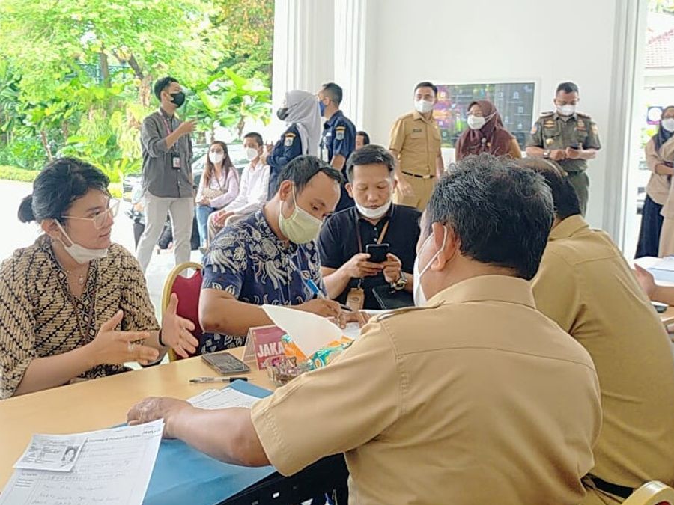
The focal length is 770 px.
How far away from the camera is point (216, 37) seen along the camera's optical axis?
12.3 m

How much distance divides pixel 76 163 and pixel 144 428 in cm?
97

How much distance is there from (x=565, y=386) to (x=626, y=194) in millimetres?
6681

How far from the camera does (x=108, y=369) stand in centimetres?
212

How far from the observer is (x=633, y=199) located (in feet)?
24.6

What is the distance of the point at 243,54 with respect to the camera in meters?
12.6

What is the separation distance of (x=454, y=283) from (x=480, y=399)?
8.4 inches

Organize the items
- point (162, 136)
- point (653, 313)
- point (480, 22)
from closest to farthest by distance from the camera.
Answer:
1. point (653, 313)
2. point (162, 136)
3. point (480, 22)

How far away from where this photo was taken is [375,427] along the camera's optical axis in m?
1.11

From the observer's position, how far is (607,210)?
7278 millimetres

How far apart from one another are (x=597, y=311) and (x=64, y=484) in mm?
1160

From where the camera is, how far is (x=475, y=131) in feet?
22.7

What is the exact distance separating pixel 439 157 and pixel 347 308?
4.37 m

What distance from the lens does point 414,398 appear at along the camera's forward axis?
1.09 meters

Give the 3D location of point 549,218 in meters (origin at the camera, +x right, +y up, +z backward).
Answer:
(0.34, 0.05, -1.27)

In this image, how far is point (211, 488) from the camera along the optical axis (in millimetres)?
1350

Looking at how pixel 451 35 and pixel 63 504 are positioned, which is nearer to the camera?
pixel 63 504

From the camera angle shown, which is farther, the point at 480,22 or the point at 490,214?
the point at 480,22

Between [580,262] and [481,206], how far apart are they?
24.2 inches

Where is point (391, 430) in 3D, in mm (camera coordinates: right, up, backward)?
(79, -259, -1123)

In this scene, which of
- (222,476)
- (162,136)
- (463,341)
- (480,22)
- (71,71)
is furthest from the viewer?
(71,71)

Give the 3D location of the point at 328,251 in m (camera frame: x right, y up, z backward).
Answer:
(-0.04, 0.00, -3.18)

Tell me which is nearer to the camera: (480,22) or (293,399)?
(293,399)
